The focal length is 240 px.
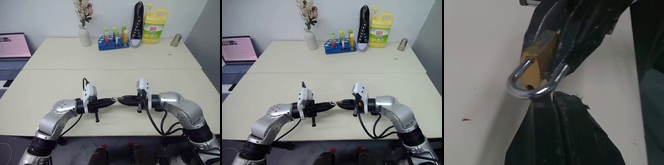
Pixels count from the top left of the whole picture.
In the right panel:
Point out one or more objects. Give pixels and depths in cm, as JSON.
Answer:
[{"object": "shackle", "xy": [518, 82], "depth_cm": 9.7}]

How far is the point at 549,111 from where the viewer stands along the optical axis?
7.8 cm

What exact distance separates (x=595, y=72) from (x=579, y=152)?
0.226 m

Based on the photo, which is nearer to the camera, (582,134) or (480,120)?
(582,134)

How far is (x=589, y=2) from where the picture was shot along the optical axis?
0.128 m

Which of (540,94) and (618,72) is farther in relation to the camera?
(618,72)

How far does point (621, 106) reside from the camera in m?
0.250

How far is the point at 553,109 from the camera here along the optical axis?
0.079 metres

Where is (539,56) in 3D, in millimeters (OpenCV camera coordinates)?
(-6, -11, 98)

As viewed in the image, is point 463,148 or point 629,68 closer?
point 463,148

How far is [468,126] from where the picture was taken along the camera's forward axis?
19.5 cm

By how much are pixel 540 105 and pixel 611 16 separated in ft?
0.285

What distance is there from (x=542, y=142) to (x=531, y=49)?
46 millimetres

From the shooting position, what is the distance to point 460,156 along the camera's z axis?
17.3 cm

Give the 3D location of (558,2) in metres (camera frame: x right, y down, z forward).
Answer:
(0.002, -0.043, 0.131)

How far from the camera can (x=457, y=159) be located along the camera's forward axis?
171 mm

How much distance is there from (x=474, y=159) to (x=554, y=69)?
4.31 inches

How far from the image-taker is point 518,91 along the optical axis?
0.089 meters
